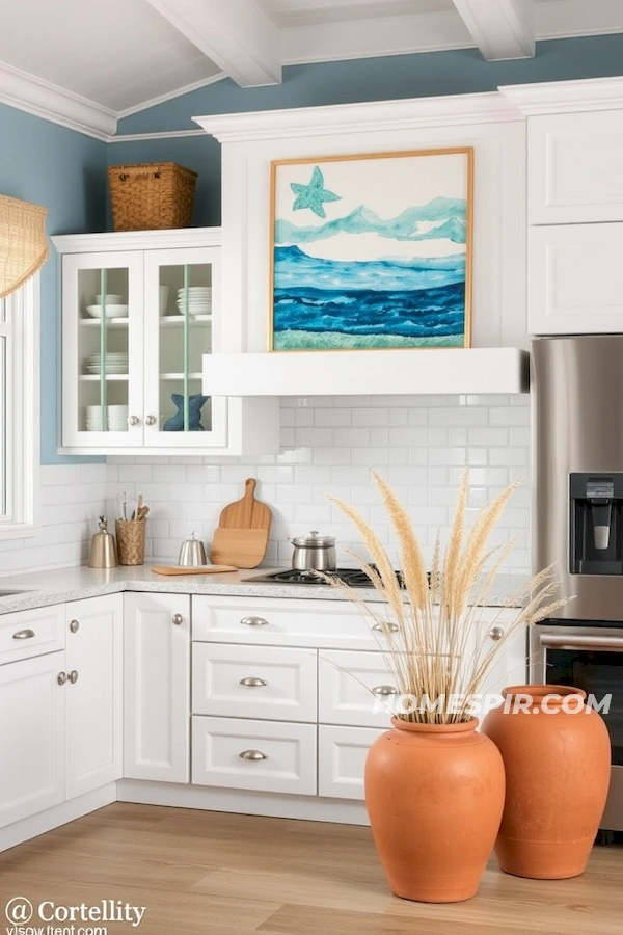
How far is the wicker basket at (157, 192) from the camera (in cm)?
525.8
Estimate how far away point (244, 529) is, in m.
5.316
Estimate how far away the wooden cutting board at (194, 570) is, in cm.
505.5
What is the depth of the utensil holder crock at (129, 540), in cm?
539.1
